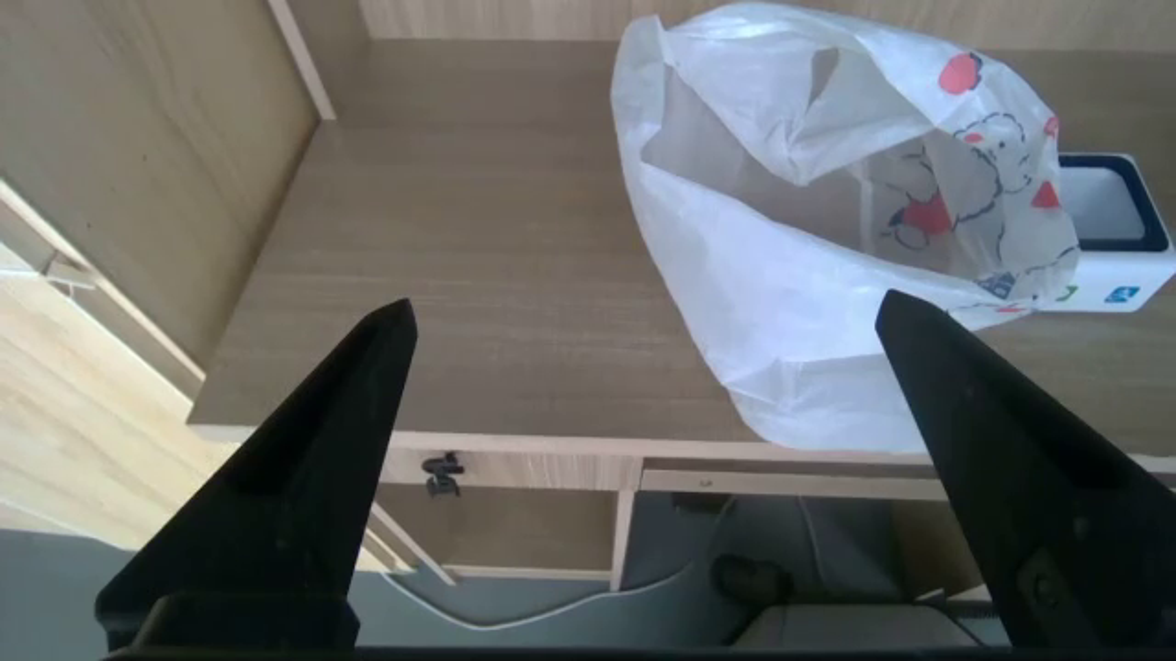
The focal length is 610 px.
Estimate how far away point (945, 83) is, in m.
0.396
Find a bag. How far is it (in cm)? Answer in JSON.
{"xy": [838, 145], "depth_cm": 46.1}
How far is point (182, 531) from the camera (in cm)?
7.3
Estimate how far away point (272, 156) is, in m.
0.533
